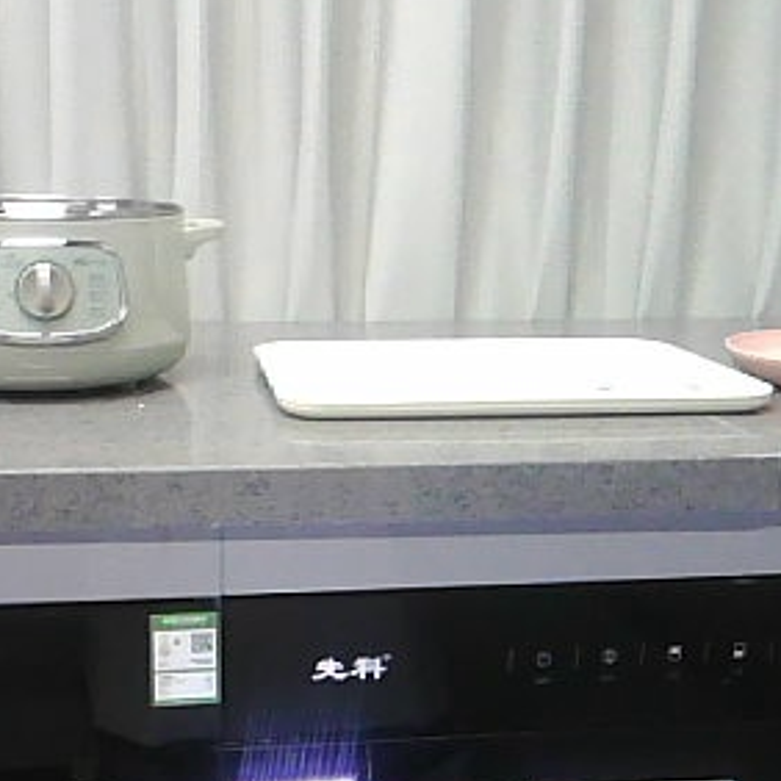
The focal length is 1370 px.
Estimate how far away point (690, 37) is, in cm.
141.1
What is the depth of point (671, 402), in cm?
101.5
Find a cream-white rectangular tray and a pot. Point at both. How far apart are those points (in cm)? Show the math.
Cream-white rectangular tray: pixel (317, 378), depth ≈ 110.0 cm
Pot: pixel (4, 289), depth ≈ 98.1 cm
Offset across the image ≈ 23.0 cm
Depth offset = 110.0 − 98.1 = 11.9 cm
Total distance = √(offset across the image² + depth offset²) = √(23.0² + 11.9²) = 25.9 cm
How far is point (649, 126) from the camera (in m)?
1.455
